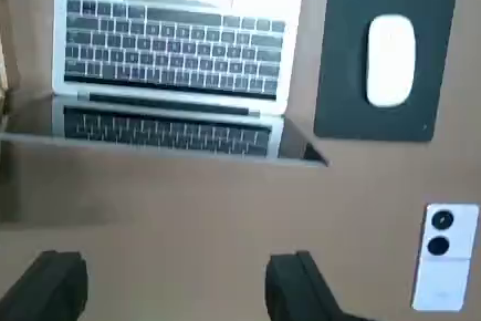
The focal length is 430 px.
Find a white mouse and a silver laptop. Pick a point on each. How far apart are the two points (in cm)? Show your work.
White mouse: pixel (389, 58), depth ≈ 52.7 cm
Silver laptop: pixel (179, 41), depth ≈ 53.9 cm
Difference across the image ≈ 26.1 cm
Depth difference = 53.9 - 52.7 = 1.2 cm
Distance = √(difference across the image² + depth difference²) = √(26.1² + 1.2²) = 26.1 cm
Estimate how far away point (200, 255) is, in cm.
60.6
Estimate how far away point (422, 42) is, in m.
0.547
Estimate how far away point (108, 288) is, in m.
0.615
